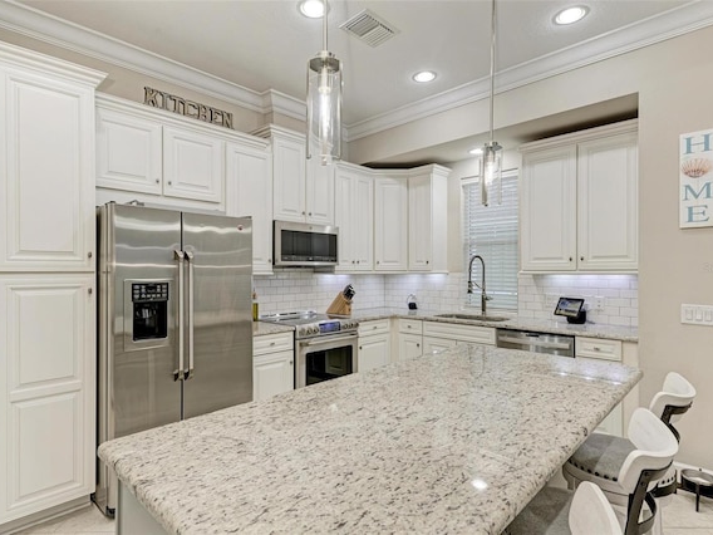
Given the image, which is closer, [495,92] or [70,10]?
[70,10]

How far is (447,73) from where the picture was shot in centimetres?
340

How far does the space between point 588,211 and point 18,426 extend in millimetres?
4020

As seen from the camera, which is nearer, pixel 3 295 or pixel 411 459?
pixel 411 459

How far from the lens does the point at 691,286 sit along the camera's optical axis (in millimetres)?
2641

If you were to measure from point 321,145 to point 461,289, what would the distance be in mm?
3449

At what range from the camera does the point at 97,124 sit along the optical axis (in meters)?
2.54

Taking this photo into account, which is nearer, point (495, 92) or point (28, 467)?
point (28, 467)

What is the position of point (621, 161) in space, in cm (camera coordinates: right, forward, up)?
(199, 315, 80)

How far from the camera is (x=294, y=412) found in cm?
136

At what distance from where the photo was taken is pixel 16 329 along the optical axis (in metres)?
2.11

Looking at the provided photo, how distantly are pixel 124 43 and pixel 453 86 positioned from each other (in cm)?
261

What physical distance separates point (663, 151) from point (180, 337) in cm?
335

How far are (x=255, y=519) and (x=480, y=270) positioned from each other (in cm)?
398

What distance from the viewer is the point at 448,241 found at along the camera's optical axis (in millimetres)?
4605

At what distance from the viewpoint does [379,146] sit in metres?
4.47

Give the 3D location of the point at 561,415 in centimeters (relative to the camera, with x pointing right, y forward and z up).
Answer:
(65, 133, -47)

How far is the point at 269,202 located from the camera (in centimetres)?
354

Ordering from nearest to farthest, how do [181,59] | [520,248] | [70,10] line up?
[70,10]
[181,59]
[520,248]

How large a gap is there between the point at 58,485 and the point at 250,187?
7.65 feet

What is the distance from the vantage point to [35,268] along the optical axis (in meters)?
2.17

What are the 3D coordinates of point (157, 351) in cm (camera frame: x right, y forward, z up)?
(-121, 247, -51)

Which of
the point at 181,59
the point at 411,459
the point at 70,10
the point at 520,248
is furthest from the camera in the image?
the point at 520,248
